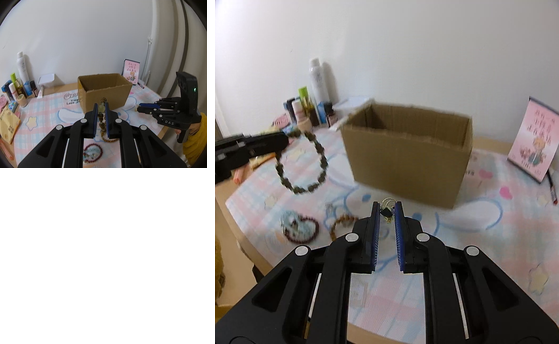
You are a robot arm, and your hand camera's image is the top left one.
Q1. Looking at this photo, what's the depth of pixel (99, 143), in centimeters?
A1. 19.2 centimeters or so.

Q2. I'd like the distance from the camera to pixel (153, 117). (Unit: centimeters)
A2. Maybe 28.6 centimeters.

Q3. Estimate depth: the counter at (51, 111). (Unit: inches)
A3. 10.2 inches.

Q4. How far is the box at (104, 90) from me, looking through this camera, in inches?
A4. 9.0 inches from the camera.

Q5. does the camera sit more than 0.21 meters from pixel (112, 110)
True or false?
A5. true

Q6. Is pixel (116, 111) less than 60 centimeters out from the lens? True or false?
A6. true

